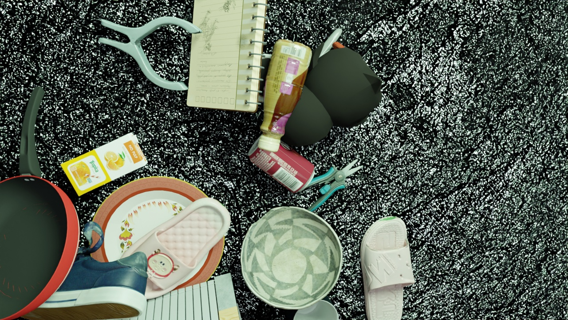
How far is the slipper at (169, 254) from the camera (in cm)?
69.3
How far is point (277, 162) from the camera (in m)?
0.698
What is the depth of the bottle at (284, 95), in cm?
62.4
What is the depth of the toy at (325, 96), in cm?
68.9
